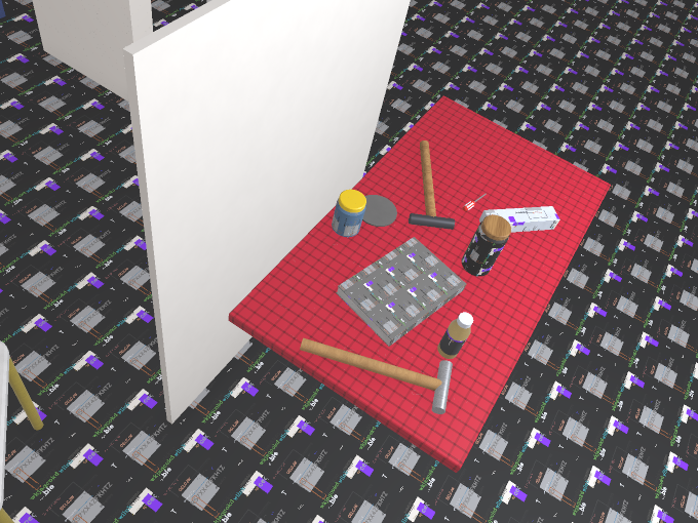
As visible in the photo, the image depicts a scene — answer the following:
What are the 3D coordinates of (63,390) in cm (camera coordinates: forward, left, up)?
(194.5, 88.5, -39.9)

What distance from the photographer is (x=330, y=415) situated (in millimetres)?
2049

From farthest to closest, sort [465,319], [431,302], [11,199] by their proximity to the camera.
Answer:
[11,199] → [431,302] → [465,319]

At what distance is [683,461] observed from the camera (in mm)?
2175

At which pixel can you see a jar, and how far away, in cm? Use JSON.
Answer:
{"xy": [349, 213], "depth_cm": 141.3}

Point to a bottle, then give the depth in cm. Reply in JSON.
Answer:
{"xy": [455, 335], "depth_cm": 125.5}

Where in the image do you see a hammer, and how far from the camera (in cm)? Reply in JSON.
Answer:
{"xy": [429, 196], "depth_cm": 157.9}

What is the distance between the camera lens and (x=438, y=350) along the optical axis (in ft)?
4.343

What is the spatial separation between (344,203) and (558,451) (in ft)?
4.182

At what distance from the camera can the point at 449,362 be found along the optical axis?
128.3 centimetres

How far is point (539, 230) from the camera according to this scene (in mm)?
1609

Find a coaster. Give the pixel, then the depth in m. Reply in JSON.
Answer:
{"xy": [379, 211], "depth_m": 1.544}

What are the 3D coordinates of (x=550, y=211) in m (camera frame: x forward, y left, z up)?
(1.604, -0.515, 0.127)

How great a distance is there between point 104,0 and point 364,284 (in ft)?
5.978

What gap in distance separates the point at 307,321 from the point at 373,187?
44.9 cm

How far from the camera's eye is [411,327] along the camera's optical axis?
133.4cm

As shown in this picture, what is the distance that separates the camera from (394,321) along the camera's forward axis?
1322mm

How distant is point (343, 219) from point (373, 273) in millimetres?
143

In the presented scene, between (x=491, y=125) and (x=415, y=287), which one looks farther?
(x=491, y=125)

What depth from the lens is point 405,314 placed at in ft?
4.392

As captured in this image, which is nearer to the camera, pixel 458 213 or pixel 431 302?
pixel 431 302
